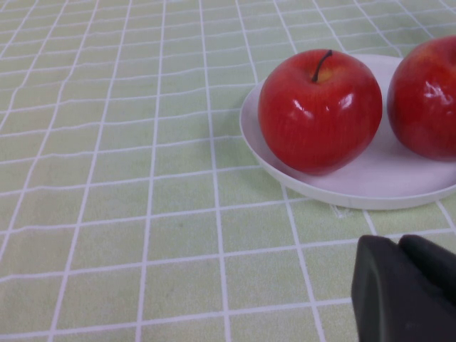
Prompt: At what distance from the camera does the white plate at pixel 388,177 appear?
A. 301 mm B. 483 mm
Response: A

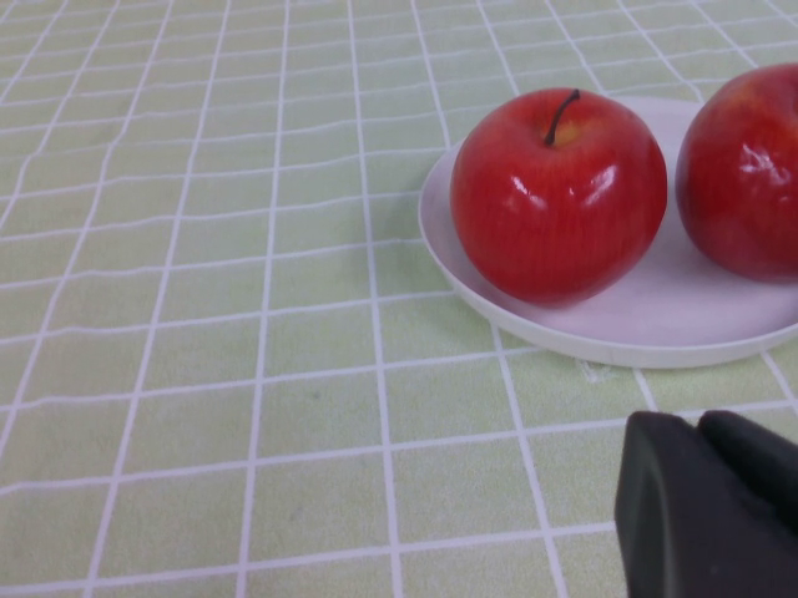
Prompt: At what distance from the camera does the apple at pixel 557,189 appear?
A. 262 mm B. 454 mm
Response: A

